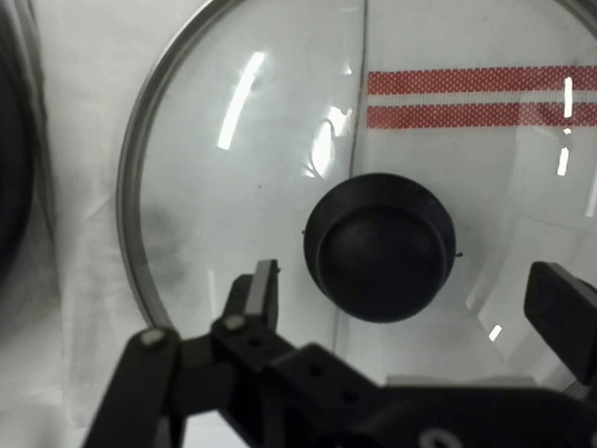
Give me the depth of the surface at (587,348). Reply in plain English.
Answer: The depth of the surface at (587,348) is 126 mm.
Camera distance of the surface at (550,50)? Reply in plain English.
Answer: The distance from the camera to the surface at (550,50) is 181 mm.
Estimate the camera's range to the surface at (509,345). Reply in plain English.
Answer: The distance between the camera and the surface at (509,345) comes out to 213 mm.
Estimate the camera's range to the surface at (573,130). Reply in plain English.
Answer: Seen from the camera, the surface at (573,130) lies at a depth of 186 mm.
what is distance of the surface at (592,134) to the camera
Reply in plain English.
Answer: The distance between the camera and the surface at (592,134) comes out to 186 mm.
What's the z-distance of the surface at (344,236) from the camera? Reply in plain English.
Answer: The surface at (344,236) sits 168 mm from the camera.
